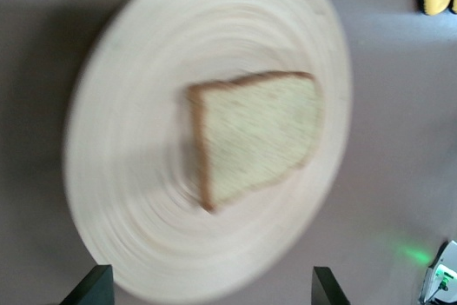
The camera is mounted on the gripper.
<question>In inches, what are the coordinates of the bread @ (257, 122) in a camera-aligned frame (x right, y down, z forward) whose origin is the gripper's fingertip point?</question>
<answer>(1.3, -3.8, 6.0)</answer>
